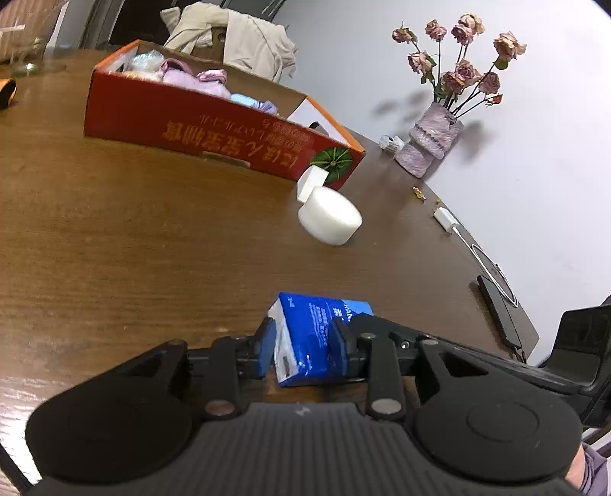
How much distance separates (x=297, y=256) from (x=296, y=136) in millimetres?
141

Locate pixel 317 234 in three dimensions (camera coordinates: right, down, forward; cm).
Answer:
(1.2, -2.0, 28.4)

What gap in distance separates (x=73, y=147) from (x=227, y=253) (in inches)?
7.41

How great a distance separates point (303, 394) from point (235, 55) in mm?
1214

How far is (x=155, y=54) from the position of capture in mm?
297

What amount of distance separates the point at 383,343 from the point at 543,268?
765 mm

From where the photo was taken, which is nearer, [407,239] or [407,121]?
[407,239]

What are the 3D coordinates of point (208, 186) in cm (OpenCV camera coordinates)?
(-9.1, -6.4, 25.2)

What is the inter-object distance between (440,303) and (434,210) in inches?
15.85

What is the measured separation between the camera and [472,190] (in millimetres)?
757

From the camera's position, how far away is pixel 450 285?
39.4 centimetres

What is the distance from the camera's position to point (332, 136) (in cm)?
40.5

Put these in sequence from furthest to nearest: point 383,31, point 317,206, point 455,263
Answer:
point 383,31 > point 455,263 > point 317,206

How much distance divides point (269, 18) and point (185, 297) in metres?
3.270

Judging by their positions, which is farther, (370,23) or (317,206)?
(370,23)

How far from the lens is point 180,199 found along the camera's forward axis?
22.1 centimetres

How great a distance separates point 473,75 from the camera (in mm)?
561

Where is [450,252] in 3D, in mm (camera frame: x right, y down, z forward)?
(285, -5, 507)

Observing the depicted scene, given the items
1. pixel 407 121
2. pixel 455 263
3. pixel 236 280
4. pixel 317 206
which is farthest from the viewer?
pixel 407 121

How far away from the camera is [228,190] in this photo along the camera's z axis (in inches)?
10.41

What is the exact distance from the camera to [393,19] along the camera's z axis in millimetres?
1007

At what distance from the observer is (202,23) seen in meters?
0.789

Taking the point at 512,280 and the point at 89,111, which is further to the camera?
the point at 512,280
